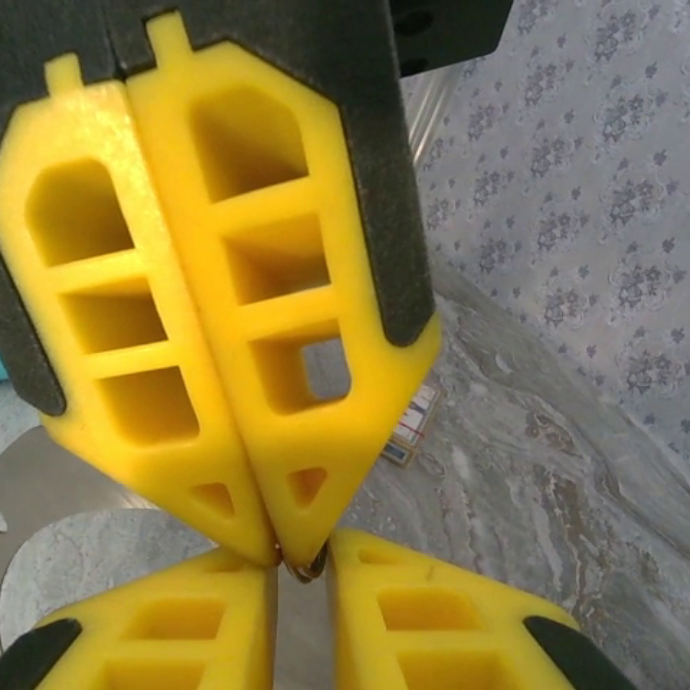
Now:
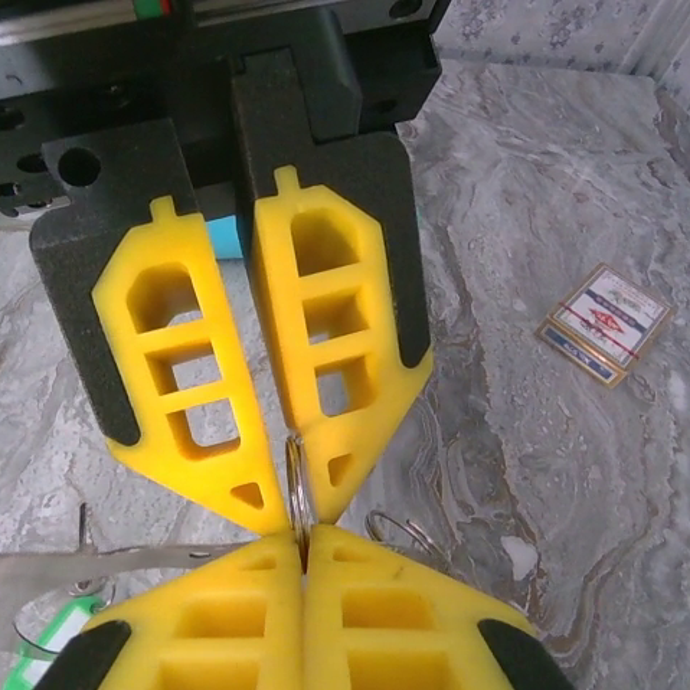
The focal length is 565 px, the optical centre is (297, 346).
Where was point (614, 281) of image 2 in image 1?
hidden
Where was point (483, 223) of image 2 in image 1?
hidden
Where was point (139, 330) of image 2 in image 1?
moved
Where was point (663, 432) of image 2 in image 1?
[457, 501]
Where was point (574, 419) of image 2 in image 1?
[379, 502]
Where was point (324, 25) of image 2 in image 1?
moved
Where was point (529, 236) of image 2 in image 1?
hidden
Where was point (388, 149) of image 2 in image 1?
moved
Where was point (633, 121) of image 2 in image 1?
hidden
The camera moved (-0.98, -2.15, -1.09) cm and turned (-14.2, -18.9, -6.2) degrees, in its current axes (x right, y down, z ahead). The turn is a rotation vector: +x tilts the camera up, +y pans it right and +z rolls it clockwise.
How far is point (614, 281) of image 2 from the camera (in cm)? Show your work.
In image 1: hidden, so can't triangulate
Estimated depth: about 39.7 cm
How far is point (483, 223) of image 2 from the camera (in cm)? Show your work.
In image 1: hidden, so can't triangulate
Estimated depth: about 44.4 cm
